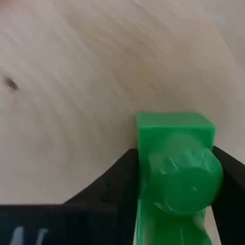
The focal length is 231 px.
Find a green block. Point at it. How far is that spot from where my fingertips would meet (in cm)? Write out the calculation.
Where the fingertips would meet: pixel (169, 157), depth ≈ 10.9 cm
Green block: pixel (175, 167), depth ≈ 7.4 cm
Forward = object depth - fingertip depth = 7.4 - 10.9 = -3.5 cm
Right of the fingertips ≈ -0.1 cm
Down from the fingertips ≈ -0.3 cm
Total distance = √(forward² + right² + down²) = √((-3.5)² + (-0.1)² + (-0.3)²) = 3.5 cm
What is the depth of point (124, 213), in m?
0.07
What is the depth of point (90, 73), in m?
0.10
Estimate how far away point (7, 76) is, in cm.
9.5
